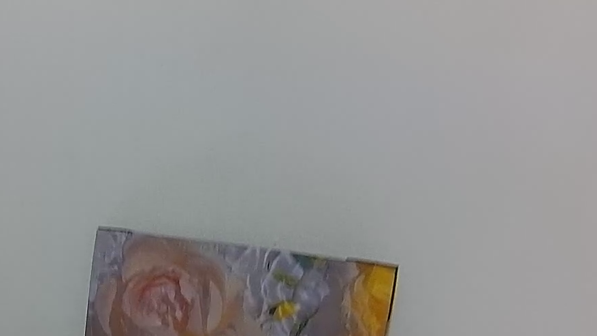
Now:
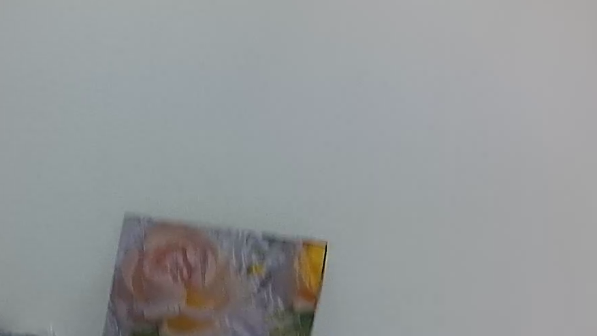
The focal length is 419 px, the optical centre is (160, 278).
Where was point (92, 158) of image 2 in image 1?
[61, 155]
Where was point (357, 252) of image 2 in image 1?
[439, 278]
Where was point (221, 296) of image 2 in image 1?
out of view
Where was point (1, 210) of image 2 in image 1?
out of view
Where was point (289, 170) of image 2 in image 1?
[331, 153]
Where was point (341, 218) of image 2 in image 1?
[414, 225]
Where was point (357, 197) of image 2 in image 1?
[437, 191]
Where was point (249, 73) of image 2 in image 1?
[261, 16]
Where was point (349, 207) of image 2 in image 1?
[426, 207]
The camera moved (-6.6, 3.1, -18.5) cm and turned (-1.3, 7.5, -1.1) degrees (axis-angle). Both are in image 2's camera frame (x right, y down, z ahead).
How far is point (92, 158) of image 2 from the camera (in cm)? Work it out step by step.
In image 1: (61, 155)
Lens distortion: too large to triangulate
Estimated depth ≈ 62.2 cm
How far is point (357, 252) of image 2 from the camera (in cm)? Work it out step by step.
In image 1: (439, 278)
Lens distortion: too large to triangulate
Estimated depth ≈ 50.4 cm
